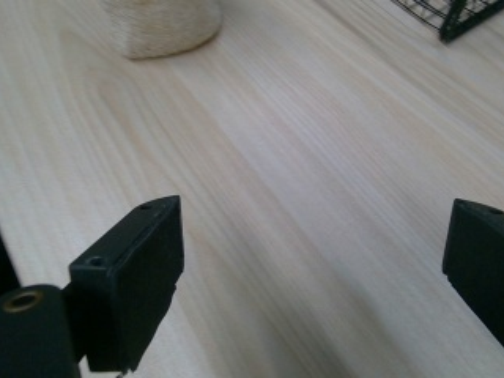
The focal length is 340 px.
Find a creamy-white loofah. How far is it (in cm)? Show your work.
Position in the image: (161, 27)
Edge pixels: (112, 29), (218, 29)
Apparent size = 218 - 112 = 106 px
Physical size ≈ 5.5 cm
Distance from the camera = focal length * physical size / apparent size = 340 * 5.5 / 106 = 17.6 cm
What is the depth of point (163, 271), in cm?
8.1
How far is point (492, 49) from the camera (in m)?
0.19
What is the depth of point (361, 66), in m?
0.19
